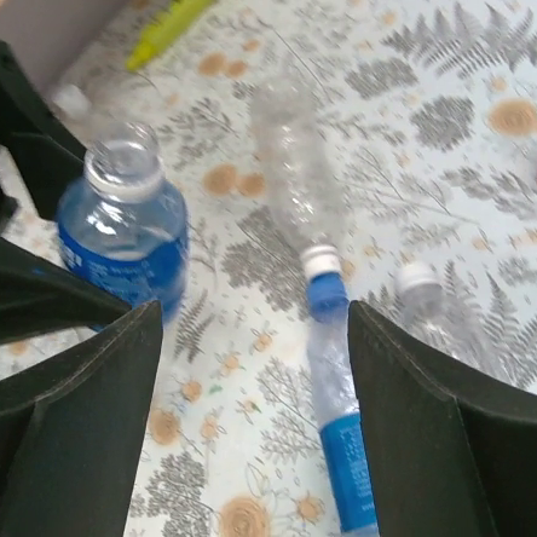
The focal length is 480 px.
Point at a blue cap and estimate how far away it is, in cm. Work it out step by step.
Position in the image: (325, 292)
Opposite edges: (322, 275), (331, 314)
Span in the image = sqrt((331 - 322)^2 + (314 - 275)^2) = 40 px
Actual span ≈ 3.1 cm
Distance = focal length * actual span / span in the image = 480 * 3.1 / 40 = 37.2 cm
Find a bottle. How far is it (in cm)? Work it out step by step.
Position in the image: (121, 217)
Opposite edges: (104, 288), (160, 162)
Span in the image = sqrt((160 - 104)^2 + (288 - 162)^2) = 138 px
Actual span ≈ 6.2 cm
Distance = focal length * actual span / span in the image = 480 * 6.2 / 138 = 21.6 cm
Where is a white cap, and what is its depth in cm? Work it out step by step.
Position in the image: (417, 273)
Opposite edges: (396, 282), (433, 271)
Span in the image = sqrt((433 - 396)^2 + (282 - 271)^2) = 39 px
Actual span ≈ 2.9 cm
Distance = focal length * actual span / span in the image = 480 * 2.9 / 39 = 35.7 cm
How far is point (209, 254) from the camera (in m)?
0.48
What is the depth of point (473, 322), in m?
0.36
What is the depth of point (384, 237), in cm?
41.8
